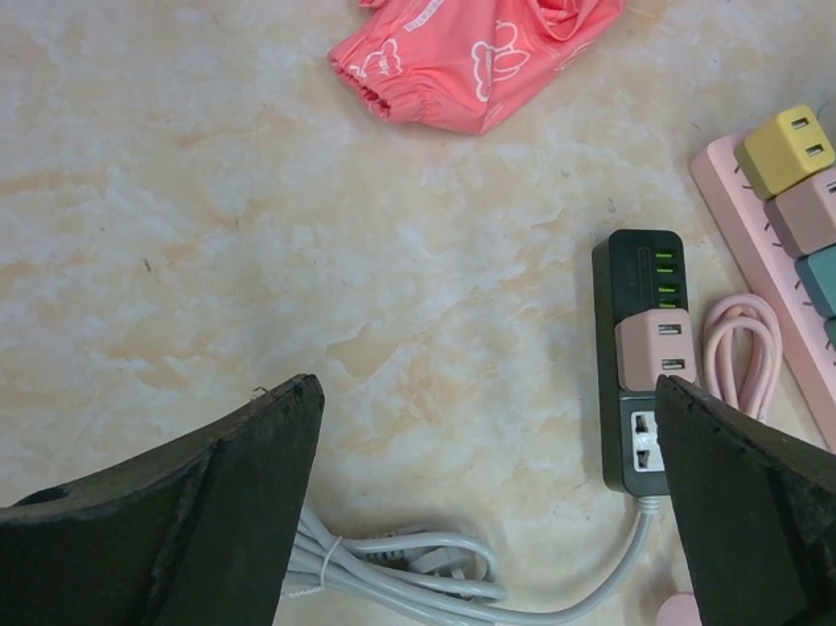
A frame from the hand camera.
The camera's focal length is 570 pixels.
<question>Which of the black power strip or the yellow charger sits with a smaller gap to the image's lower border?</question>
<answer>The black power strip</answer>
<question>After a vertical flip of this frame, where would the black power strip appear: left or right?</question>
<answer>Right</answer>
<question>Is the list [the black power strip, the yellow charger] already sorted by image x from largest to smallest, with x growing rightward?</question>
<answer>No</answer>
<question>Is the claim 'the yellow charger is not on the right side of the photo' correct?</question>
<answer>No</answer>
